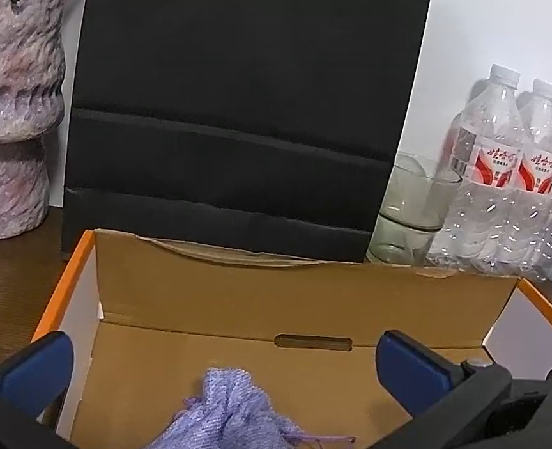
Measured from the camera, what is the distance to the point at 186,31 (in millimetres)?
323

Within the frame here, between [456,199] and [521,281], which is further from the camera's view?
[456,199]

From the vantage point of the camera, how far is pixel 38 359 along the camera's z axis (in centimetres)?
10.9

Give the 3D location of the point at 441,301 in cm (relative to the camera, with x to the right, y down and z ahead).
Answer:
(12.7, 5.8, 34.6)

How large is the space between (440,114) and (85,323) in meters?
0.41

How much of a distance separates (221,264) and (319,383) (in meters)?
0.10

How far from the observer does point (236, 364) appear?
1.008ft

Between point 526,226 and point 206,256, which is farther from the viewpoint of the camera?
point 526,226

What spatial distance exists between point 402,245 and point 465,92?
18.2cm

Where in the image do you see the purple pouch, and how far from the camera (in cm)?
(229, 419), 22.5 cm

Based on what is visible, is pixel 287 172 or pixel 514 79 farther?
pixel 514 79

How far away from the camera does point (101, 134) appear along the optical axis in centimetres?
34.1

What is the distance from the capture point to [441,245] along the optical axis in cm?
49.6

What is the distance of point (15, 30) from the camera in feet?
0.98

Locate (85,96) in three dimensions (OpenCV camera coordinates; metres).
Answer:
(-0.141, -0.096, 0.328)

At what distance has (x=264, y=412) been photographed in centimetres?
22.9

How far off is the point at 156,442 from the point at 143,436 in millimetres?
24

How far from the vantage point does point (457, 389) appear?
0.289 feet
